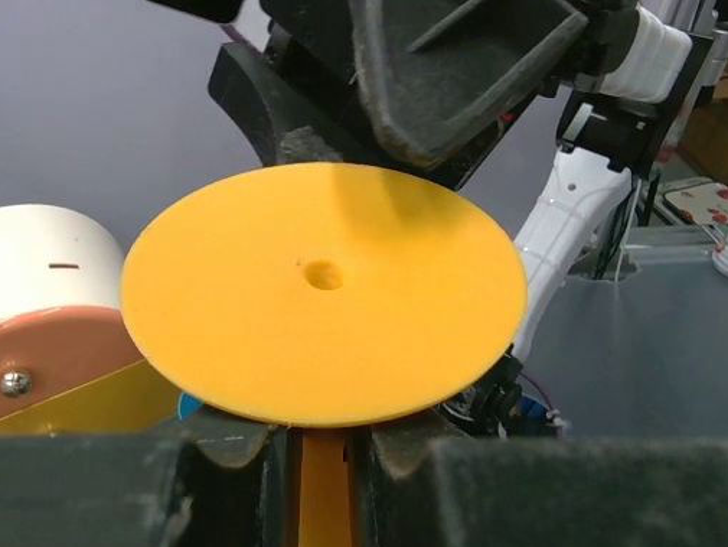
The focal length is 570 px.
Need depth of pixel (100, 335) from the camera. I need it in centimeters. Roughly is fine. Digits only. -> 41
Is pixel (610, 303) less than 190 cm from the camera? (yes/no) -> Yes.
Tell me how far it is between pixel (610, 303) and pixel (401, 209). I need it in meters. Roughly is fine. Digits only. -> 0.72
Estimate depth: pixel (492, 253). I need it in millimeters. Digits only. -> 111
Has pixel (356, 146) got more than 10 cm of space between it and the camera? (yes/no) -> Yes.
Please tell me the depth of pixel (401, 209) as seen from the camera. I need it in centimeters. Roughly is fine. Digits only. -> 12
